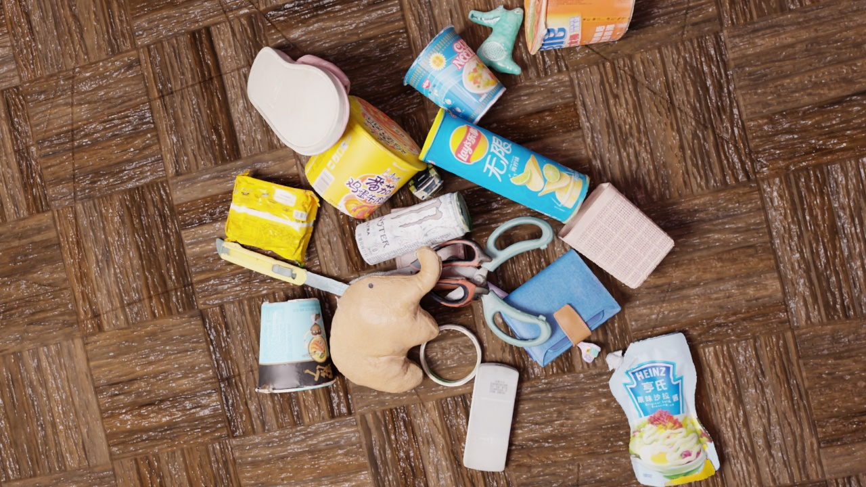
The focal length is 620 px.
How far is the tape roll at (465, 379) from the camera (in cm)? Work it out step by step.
Edges: (450, 323), (450, 386)
Real span across the view ≈ 8.8 cm
Apparent span = 386 − 323 = 63 px
Depth = focal length × real span / apparent span = 620 × 8.8 / 63 = 86.6 cm
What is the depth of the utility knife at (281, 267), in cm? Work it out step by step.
Edges: (216, 246), (343, 293)
Real span across the view ≈ 19.6 cm
Apparent span = √((343 − 216)² + (293 − 246)²) = 135 px
Depth = focal length × real span / apparent span = 620 × 19.6 / 135 = 90.0 cm
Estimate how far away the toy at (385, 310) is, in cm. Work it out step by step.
Edges: (418, 249), (417, 385)
Real span across the view ≈ 17.8 cm
Apparent span = √((418 − 417)² + (385 − 249)²) = 136 px
Depth = focal length × real span / apparent span = 620 × 17.8 / 136 = 81.1 cm
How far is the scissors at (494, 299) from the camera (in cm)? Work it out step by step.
Edges: (522, 216), (522, 347)
Real span across the view ≈ 17.0 cm
Apparent span = 347 − 216 = 131 px
Depth = focal length × real span / apparent span = 620 × 17.0 / 131 = 80.5 cm
